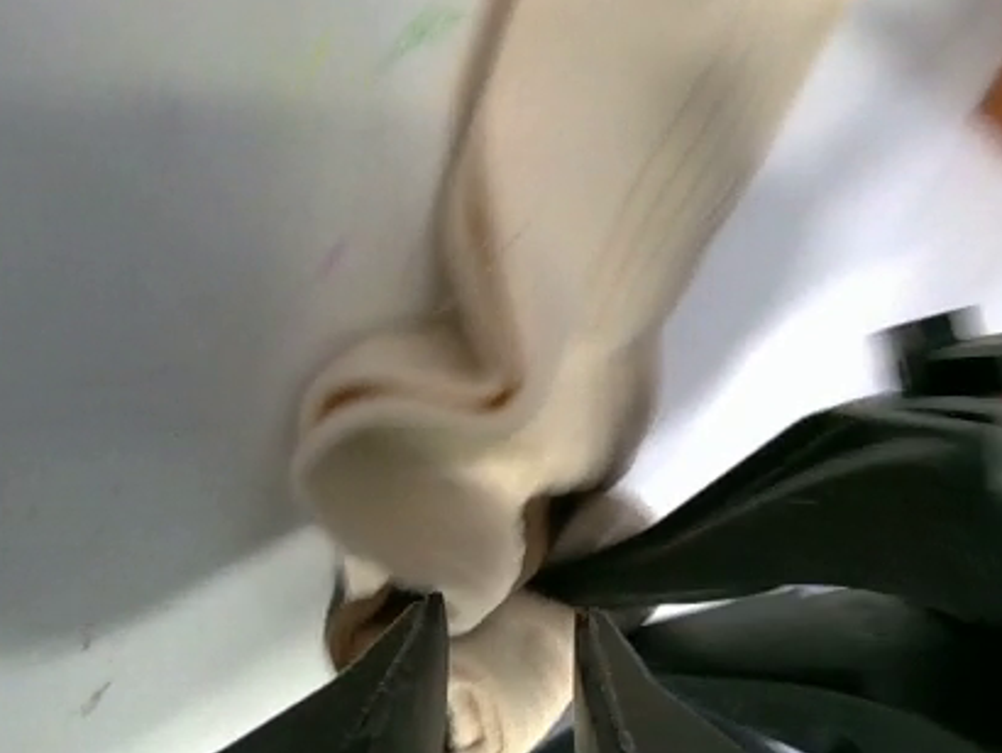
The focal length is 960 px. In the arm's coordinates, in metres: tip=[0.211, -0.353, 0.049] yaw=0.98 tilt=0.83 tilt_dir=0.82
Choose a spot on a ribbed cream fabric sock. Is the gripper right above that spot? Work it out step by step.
Ribbed cream fabric sock: at (587, 189)
Going straight down, the gripper lands at: (414, 543)
Gap right in the picture ≈ 0.056 m
Gap up in the picture ≈ 0.030 m
Picture right, in the arm's axes = (cos(yaw), sin(yaw)) = (cos(0.98), sin(0.98)) = (0.557, 0.830)
Picture up, in the arm's axes = (-sin(yaw), cos(yaw)) = (-0.830, 0.557)
Move = gap right × picture right + gap up × picture up = 0.056 × (0.557, 0.830) + 0.030 × (-0.830, 0.557) = (0.006, 0.063) m
Target = tip + move = (0.211, -0.353) + (0.006, 0.063) = (0.217, -0.290) m
Length of the move = √(0.006² + 0.063²) = 0.063 m
Lined up (within 0.02 m)? 0.063 ≥ 0.02, so no
